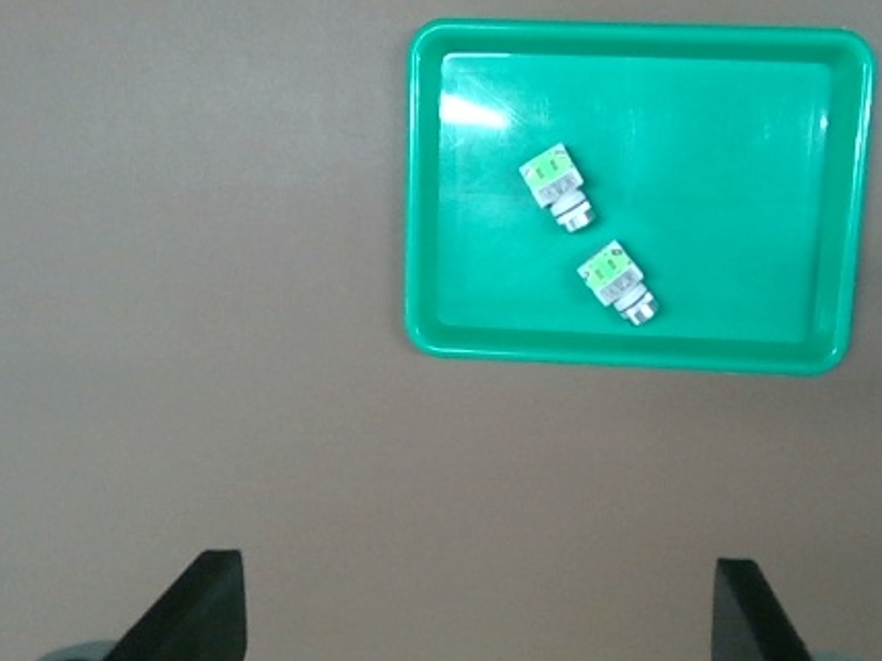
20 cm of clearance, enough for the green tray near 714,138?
no
